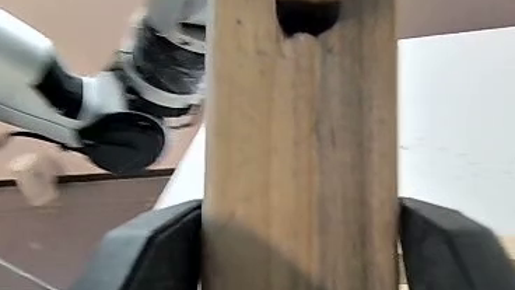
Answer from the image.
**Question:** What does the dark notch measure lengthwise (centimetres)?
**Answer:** 1.3 centimetres.

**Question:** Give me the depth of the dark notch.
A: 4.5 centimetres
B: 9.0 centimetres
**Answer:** B

